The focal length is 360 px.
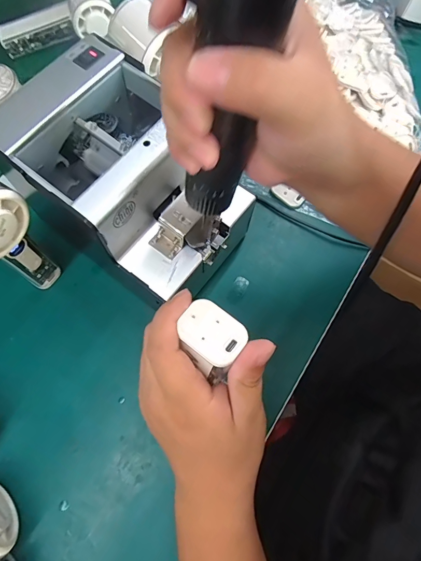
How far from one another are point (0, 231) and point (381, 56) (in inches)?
18.65

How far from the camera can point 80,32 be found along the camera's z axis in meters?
0.451

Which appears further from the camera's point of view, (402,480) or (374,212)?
(402,480)

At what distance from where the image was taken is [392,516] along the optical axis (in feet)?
0.819

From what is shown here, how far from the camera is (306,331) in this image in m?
0.371

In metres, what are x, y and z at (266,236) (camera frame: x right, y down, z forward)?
(0.060, -0.047, 0.385)

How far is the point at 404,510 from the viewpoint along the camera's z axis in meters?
0.245

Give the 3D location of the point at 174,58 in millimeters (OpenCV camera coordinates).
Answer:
(-16, -100, 160)

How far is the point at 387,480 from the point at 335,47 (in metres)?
0.451

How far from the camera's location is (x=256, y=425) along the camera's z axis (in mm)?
219

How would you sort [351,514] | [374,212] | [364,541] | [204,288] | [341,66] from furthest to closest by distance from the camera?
[341,66] > [204,288] > [351,514] > [364,541] > [374,212]

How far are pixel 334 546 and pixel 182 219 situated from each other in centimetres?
26.8

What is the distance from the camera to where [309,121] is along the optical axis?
0.152 meters

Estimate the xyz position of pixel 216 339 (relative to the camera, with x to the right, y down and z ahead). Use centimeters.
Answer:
(0.3, 3.3, 21.1)

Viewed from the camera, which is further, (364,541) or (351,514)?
(351,514)

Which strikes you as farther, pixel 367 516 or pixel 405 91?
pixel 405 91

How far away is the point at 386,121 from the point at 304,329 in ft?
0.865

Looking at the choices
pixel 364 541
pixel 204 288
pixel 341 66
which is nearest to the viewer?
pixel 364 541

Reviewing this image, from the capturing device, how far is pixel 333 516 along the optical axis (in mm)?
301

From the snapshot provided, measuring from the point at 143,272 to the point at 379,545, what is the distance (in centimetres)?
24.5

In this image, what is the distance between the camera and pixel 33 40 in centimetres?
45.3

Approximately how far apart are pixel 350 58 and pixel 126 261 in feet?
1.196

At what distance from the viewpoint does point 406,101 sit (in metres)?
0.422
